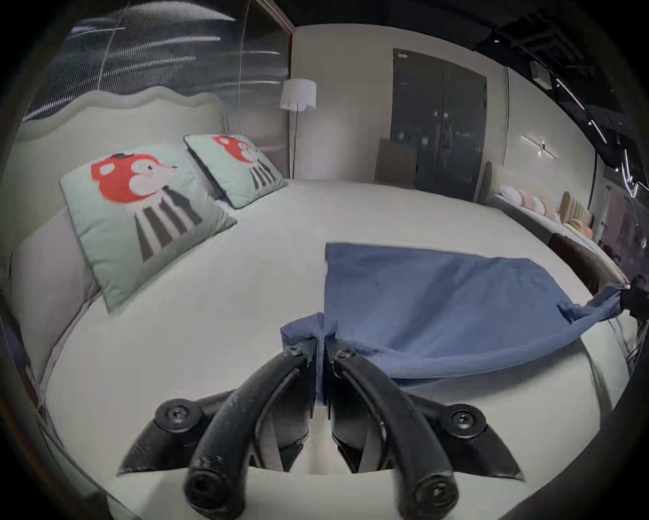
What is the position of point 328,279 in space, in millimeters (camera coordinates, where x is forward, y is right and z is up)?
(319, 6, -33)

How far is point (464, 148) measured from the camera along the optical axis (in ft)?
6.440

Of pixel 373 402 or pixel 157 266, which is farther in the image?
pixel 157 266

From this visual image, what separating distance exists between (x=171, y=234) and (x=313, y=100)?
1.982m

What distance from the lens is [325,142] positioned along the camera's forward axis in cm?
226.3

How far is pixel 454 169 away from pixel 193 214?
3.071 m

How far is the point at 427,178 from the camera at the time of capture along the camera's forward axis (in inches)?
92.11

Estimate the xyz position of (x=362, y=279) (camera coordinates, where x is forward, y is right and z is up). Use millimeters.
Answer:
(313, 61, -33)

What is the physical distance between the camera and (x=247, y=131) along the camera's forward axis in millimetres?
1402

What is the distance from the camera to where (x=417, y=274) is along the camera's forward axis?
32.1 centimetres

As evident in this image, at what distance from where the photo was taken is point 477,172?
6.876 feet

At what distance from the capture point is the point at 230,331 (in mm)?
224

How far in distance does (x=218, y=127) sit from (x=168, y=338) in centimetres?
132.0

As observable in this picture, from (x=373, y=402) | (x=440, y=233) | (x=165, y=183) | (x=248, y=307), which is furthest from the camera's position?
(x=440, y=233)

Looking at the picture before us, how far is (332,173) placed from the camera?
97.77 inches

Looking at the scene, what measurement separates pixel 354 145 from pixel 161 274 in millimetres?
2587

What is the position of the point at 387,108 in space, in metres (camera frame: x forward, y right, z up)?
(1.913, 0.814, 1.971)

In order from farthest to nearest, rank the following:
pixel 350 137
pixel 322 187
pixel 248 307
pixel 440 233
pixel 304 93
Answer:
pixel 350 137 → pixel 304 93 → pixel 322 187 → pixel 440 233 → pixel 248 307

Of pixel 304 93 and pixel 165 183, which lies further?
pixel 304 93

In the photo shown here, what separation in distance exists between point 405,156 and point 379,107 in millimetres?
1094

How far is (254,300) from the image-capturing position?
0.277 m

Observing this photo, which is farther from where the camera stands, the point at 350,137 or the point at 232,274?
the point at 350,137

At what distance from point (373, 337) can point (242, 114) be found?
1.871 metres
